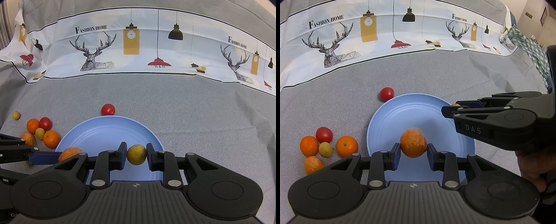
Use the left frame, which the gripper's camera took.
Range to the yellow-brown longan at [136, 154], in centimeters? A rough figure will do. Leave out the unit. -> 13
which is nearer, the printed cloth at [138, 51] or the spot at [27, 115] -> spot at [27, 115]
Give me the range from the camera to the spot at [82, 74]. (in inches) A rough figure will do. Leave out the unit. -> 15
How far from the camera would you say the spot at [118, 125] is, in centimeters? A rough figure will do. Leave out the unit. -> 26
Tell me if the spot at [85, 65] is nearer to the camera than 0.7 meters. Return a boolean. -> True
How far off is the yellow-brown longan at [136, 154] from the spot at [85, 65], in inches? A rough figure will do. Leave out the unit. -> 17
